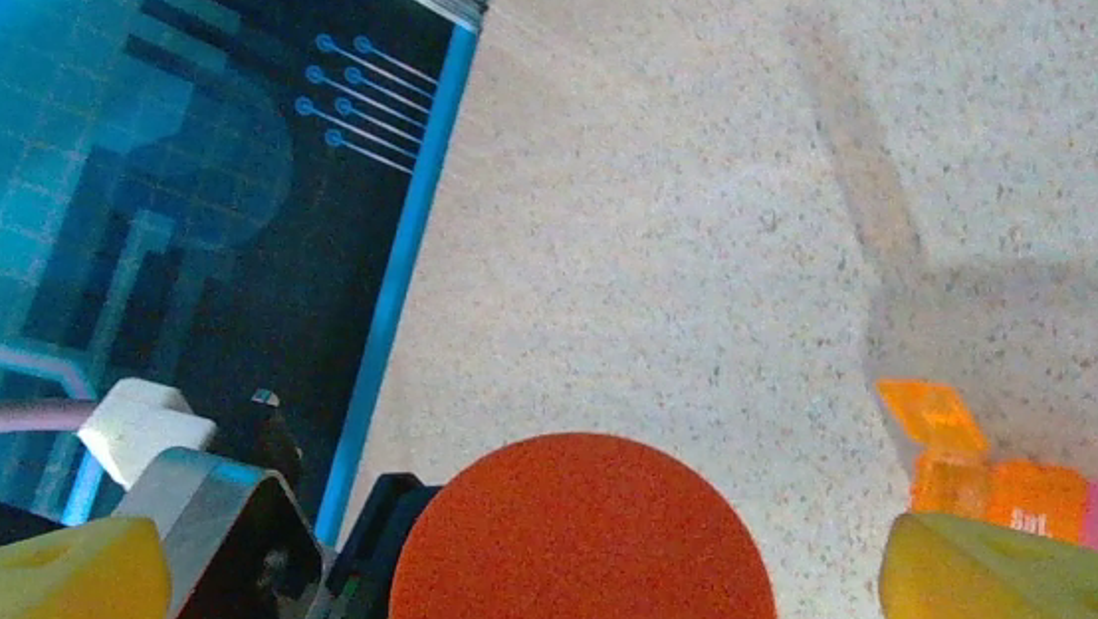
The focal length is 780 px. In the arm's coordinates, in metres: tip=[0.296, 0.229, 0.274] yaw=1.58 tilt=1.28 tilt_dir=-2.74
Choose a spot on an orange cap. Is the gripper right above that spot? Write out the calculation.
Orange cap: at (583, 588)
Where the gripper would land: (521, 556)
Error right in the picture: about 0.006 m
Error up in the picture: about -0.004 m
Picture right, in the arm's axes = (cos(yaw), sin(yaw)) = (cos(1.58), sin(1.58)) = (-0.009, 1.000)
Picture up, in the arm's axes = (-sin(yaw), cos(yaw)) = (-1.000, -0.009)
Move = error right * picture right + error up * picture up = 0.006 * (-0.009, 1.000) + (-0.004) * (-1.000, -0.009) = (0.004, 0.006) m
New position = tip + move = (0.296, 0.229) + (0.004, 0.006) = (0.300, 0.235) m
Length of the move = sqrt(0.004^2 + 0.006^2) = 0.007 m
Lined up (within 0.02 m)? 0.007 < 0.02, so yes
